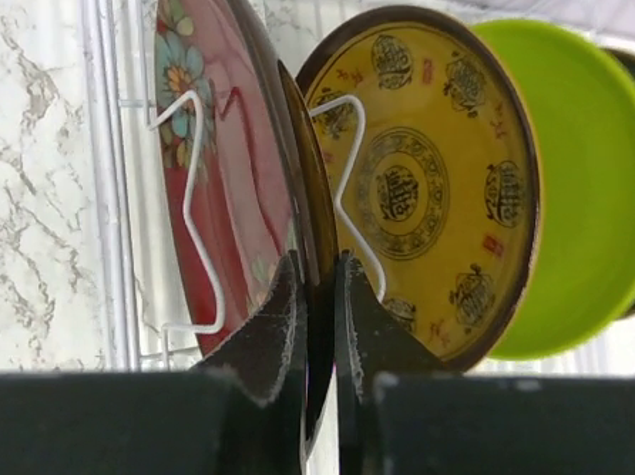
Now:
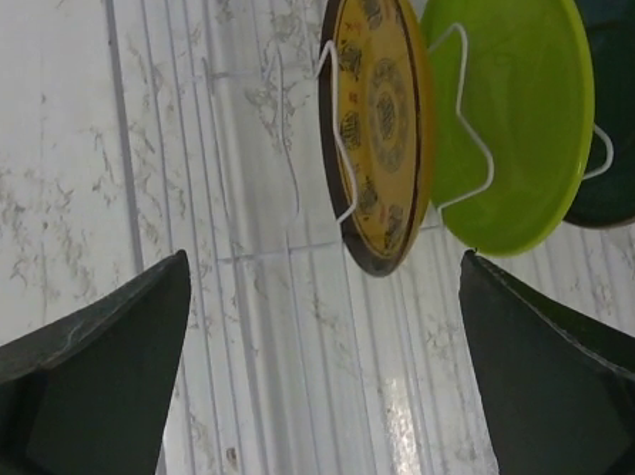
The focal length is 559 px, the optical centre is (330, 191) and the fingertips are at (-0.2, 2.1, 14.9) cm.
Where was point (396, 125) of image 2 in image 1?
[418, 208]
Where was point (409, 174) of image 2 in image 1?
[450, 273]
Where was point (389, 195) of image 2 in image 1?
[385, 284]
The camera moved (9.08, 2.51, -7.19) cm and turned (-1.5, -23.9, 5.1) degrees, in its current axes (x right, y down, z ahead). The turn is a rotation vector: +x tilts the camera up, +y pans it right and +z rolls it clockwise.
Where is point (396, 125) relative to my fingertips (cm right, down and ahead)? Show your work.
Match in image 1: (418, 208)
Lens distortion: small
With the camera's turn undone = (418, 208) rotated by (1.5, 23.9, -5.1) degrees = (691, 174)
Shift in x = 691 - 396 = 295 px
Pixels from centre = 691 - 330 = 361 px
Depth = (focal length * move right - pixels from centre * move ahead) / shift = (559 * 9.08 - 361 * (-7.19)) / 295 = (5075.72 - (-2595.59)) / 295 = 7671.31 / 295 = 26.0 cm
Right of the camera = (x - centre x) * depth / focal length = (396 - 330) * 26.0 / 559 = 3.1 cm
Down from the camera = (y - centre y) * depth / focal length = (125 - 191) * 26.0 / 559 = -3.1 cm
Offset = (right, down, depth) - fingertips = (3.1, -3.1, 26.0) - (-0.2, 2.1, 14.9) = (3.3, -5.2, 11.1) cm
Between the fingers? no
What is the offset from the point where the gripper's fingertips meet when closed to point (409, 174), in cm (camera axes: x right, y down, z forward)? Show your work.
Match in image 1: (450, 273)
Lens distortion: small
With the camera's turn undone = (450, 273) rotated by (1.5, 23.9, -5.1) degrees = (743, 248)
Shift in x = 743 - 409 = 334 px
Pixels from centre = 743 - 330 = 413 px
Depth = (focal length * move right - pixels from centre * move ahead) / shift = (559 * 9.08 - 413 * (-7.19)) / 334 = (5075.72 - (-2969.47)) / 334 = 8045.19 / 334 = 24.1 cm
Right of the camera = (x - centre x) * depth / focal length = (409 - 330) * 24.1 / 559 = 3.4 cm
Down from the camera = (y - centre y) * depth / focal length = (174 - 191) * 24.1 / 559 = -0.7 cm
Offset = (right, down, depth) - fingertips = (3.4, -0.7, 24.1) - (-0.2, 2.1, 14.9) = (3.6, -2.8, 9.2) cm
Between the fingers? no
